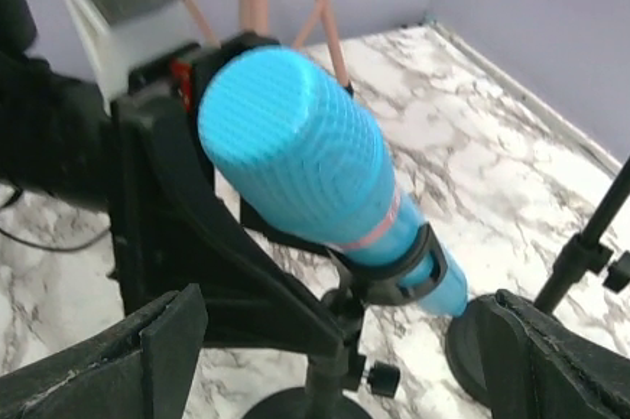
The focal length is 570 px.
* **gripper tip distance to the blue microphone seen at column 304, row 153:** 40mm.
